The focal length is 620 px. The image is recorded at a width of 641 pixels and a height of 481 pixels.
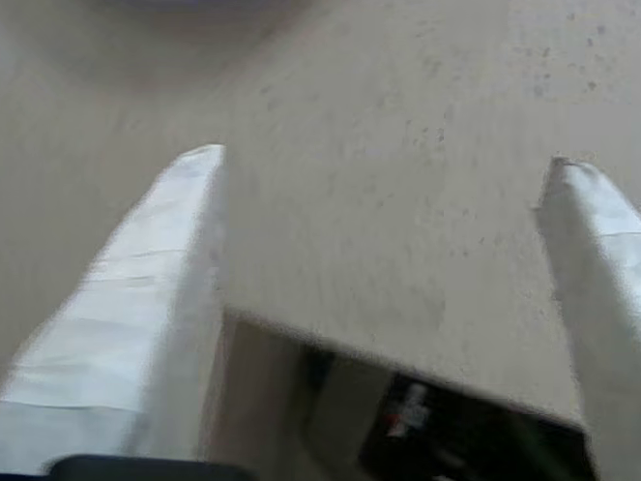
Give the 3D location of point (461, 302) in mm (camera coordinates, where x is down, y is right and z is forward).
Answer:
(30, 69, 306)

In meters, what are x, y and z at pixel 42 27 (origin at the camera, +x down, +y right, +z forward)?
(-0.102, -0.133, 0.295)

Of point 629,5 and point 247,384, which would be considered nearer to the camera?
point 629,5

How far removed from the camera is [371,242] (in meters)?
0.305

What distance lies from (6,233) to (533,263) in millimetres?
273

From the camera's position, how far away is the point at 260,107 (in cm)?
29.3

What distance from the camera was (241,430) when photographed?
1.197ft

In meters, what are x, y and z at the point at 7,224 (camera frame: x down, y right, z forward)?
(-0.009, -0.168, 0.336)

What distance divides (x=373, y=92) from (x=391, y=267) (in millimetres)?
85

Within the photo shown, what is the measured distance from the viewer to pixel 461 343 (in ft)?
1.028

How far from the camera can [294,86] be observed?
0.288 m

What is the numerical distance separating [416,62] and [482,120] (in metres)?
0.039

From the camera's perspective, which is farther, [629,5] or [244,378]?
[244,378]

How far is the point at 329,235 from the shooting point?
12.12 inches

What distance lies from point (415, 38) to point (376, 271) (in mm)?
112

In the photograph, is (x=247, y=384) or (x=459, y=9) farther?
(x=247, y=384)

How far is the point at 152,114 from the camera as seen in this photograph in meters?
0.301

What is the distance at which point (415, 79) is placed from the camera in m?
0.277

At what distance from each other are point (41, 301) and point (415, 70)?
0.782 ft

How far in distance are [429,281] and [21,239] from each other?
8.54 inches

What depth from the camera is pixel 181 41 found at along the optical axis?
287 mm
